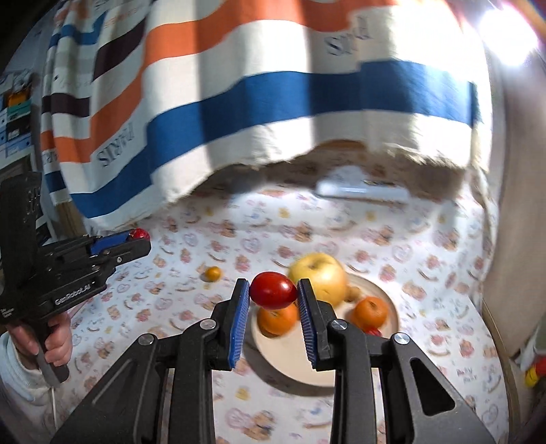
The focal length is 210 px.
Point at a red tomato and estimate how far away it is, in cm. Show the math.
Position in the image: (272, 290)
Edges: (256, 275), (287, 306)
Size in the image = √((287 - 256)² + (306 - 275)²) = 44 px
Real size ≈ 2.6 cm
Distance = focal length · real size / size in the image = 210 · 2.6 / 44 = 12.4 cm
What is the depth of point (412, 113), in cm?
16.4
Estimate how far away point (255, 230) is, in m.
0.353
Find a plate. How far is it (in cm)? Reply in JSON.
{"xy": [283, 352], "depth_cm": 22.9}
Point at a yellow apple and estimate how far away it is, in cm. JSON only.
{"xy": [327, 275], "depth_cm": 25.0}
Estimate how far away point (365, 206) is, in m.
0.285
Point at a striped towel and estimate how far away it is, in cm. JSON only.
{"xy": [160, 94], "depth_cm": 19.0}
